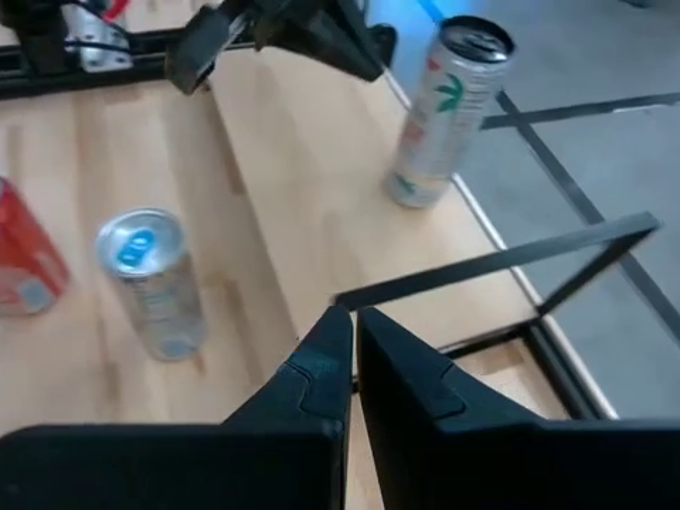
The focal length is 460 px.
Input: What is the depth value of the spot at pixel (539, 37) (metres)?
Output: 2.354 metres.
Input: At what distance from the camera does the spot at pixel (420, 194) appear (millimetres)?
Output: 409 millimetres.
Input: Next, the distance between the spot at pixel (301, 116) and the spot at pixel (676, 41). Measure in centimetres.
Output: 288.0 centimetres.
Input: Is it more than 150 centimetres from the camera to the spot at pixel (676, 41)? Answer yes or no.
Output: Yes.
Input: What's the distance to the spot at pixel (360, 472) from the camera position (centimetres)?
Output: 34.3 centimetres.
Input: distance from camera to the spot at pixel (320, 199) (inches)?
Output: 16.6 inches.
